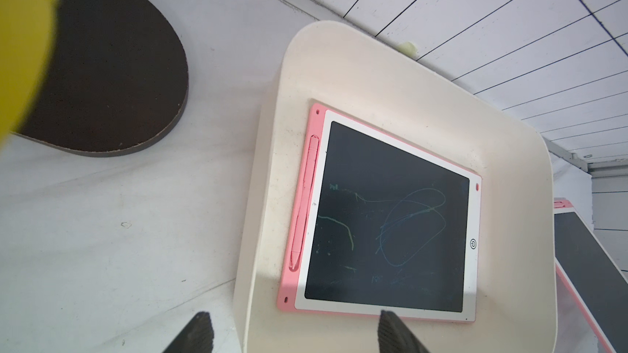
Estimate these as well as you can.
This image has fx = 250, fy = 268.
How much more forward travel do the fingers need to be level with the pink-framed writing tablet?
roughly 155mm
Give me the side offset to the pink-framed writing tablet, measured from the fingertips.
103mm right
